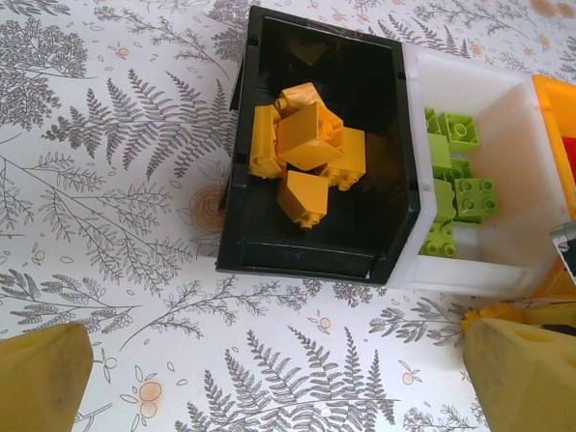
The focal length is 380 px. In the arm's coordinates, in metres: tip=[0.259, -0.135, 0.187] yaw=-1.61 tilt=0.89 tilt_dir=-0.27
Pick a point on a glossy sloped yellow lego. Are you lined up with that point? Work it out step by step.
Glossy sloped yellow lego: pixel (302, 192)
Spot straight below the gripper: (205, 355)
Error right in the image ≈ 0.059 m
Error up in the image ≈ 0.108 m
Image right, in the arm's axes = (cos(yaw), sin(yaw)) = (cos(-1.61), sin(-1.61)) = (-0.039, -0.999)
Image up, in the arm's axes = (-sin(yaw), cos(yaw)) = (0.999, -0.039)
Move = error right × image right + error up × image up = 0.059 × (-0.039, -0.999) + 0.108 × (0.999, -0.039) = (0.106, -0.063) m
Target = tip + move = (0.259, -0.135) + (0.106, -0.063) = (0.365, -0.198) m
Length of the move = √(0.106² + (-0.063)²) = 0.123 m
Lined up (within 0.02 m)? 0.123 ≥ 0.02, so no
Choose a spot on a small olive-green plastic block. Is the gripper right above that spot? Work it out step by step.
Small olive-green plastic block: pixel (458, 128)
Spot straight below the gripper: (205, 355)
Error right in the image ≈ 0.220 m
Error up in the image ≈ 0.196 m
Image right, in the arm's axes = (cos(yaw), sin(yaw)) = (cos(-1.61), sin(-1.61)) = (-0.039, -0.999)
Image up, in the arm's axes = (-sin(yaw), cos(yaw)) = (0.999, -0.039)
Move = error right × image right + error up × image up = 0.220 × (-0.039, -0.999) + 0.196 × (0.999, -0.039) = (0.187, -0.227) m
Target = tip + move = (0.259, -0.135) + (0.187, -0.227) = (0.446, -0.362) m
Length of the move = √(0.187² + (-0.227)²) = 0.294 m
Lined up (within 0.02 m)? 0.294 ≥ 0.02, so no
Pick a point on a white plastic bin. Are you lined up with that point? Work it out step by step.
White plastic bin: pixel (505, 253)
Spot straight below the gripper: (205, 355)
Error right in the image ≈ 0.235 m
Error up in the image ≈ 0.075 m
Image right, in the arm's axes = (cos(yaw), sin(yaw)) = (cos(-1.61), sin(-1.61)) = (-0.039, -0.999)
Image up, in the arm's axes = (-sin(yaw), cos(yaw)) = (0.999, -0.039)
Move = error right × image right + error up × image up = 0.235 × (-0.039, -0.999) + 0.075 × (0.999, -0.039) = (0.066, -0.238) m
Target = tip + move = (0.259, -0.135) + (0.066, -0.238) = (0.325, -0.373) m
Length of the move = √(0.066² + (-0.238)²) = 0.247 m
Lined up (within 0.02 m)? 0.247 ≥ 0.02, so no
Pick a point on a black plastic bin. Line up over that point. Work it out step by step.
Black plastic bin: pixel (356, 69)
Spot straight below the gripper: (205, 355)
Error right in the image ≈ 0.100 m
Error up in the image ≈ 0.208 m
Image right, in the arm's axes = (cos(yaw), sin(yaw)) = (cos(-1.61), sin(-1.61)) = (-0.039, -0.999)
Image up, in the arm's axes = (-sin(yaw), cos(yaw)) = (0.999, -0.039)
Move = error right × image right + error up × image up = 0.100 × (-0.039, -0.999) + 0.208 × (0.999, -0.039) = (0.204, -0.108) m
Target = tip + move = (0.259, -0.135) + (0.204, -0.108) = (0.463, -0.243) m
Length of the move = √(0.204² + (-0.108)²) = 0.231 m
Lined up already (within 0.02 m)? 0.231 ≥ 0.02, so no
